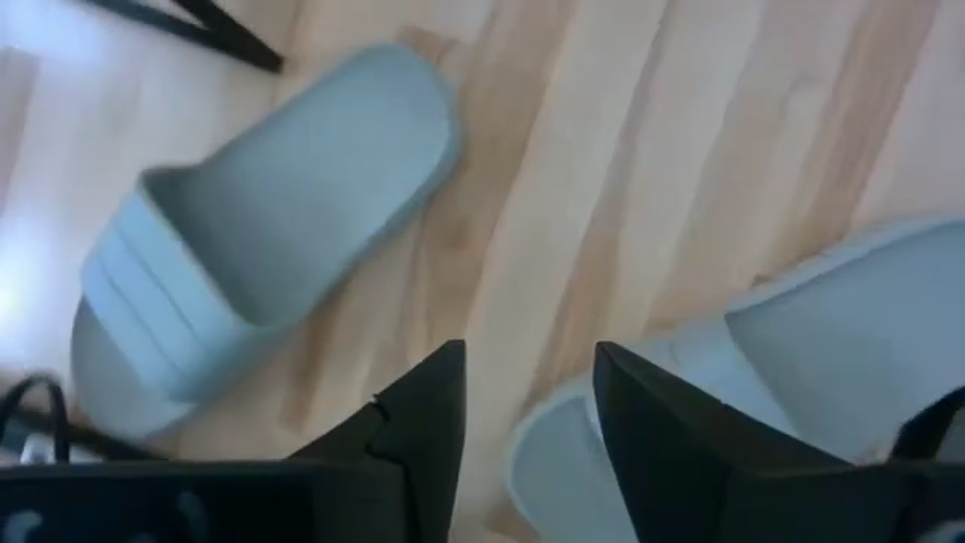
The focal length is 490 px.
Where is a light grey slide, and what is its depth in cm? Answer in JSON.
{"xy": [238, 233], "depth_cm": 24.9}
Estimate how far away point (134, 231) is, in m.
0.218
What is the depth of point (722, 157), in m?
0.249
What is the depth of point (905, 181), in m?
0.243
